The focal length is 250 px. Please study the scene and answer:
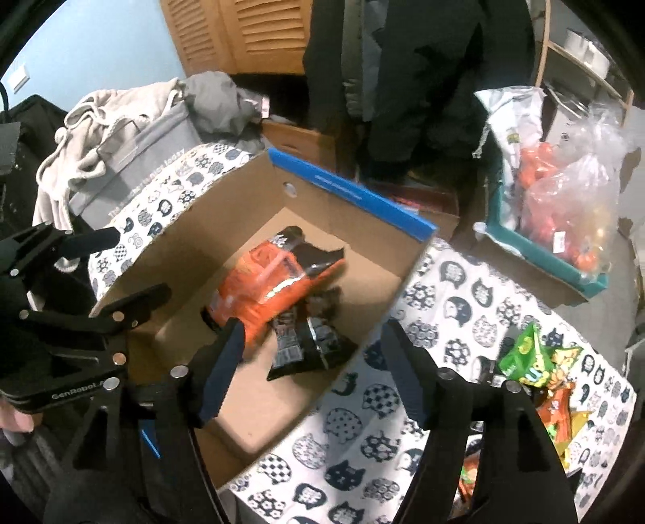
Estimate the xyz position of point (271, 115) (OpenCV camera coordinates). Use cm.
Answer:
(-15.7, -56.1, 83.5)

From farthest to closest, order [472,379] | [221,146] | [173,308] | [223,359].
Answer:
[221,146] > [173,308] > [472,379] > [223,359]

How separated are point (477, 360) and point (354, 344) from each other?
0.163 meters

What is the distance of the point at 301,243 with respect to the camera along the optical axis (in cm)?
26.3

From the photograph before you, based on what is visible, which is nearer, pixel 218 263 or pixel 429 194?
pixel 218 263

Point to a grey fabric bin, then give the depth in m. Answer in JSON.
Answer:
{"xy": [148, 148], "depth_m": 0.414}

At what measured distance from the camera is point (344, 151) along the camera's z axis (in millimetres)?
753

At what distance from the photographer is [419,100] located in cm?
36.3

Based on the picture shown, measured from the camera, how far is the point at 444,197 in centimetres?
63.3

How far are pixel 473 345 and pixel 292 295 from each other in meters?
0.221

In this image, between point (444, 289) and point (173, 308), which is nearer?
point (444, 289)

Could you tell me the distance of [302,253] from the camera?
0.254 m

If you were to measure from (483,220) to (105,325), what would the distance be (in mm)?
546

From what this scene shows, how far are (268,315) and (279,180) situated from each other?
185 millimetres

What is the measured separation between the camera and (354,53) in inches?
14.02

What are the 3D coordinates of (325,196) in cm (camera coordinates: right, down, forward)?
(1.6, -7.6, 28.4)

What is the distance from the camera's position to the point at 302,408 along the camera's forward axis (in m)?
0.233

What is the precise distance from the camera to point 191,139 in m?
0.482
